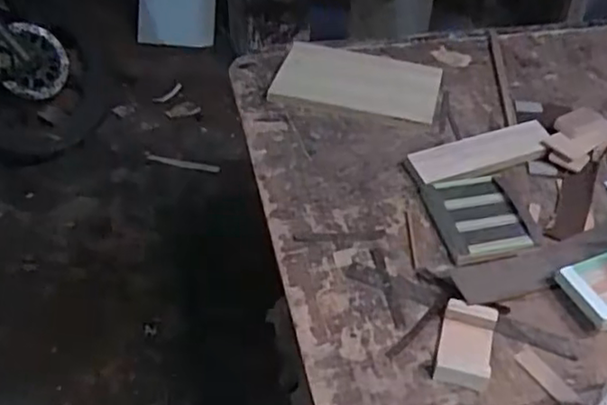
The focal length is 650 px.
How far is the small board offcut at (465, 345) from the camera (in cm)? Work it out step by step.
Edges: (476, 305), (459, 386)
Physical size ≈ 8.3 cm
Apparent size = sqrt((476 - 459)^2 + (386 - 305)^2) = 83 px
Depth = focal length * physical size / apparent size = 650 * 8.3 / 83 = 65.0 cm
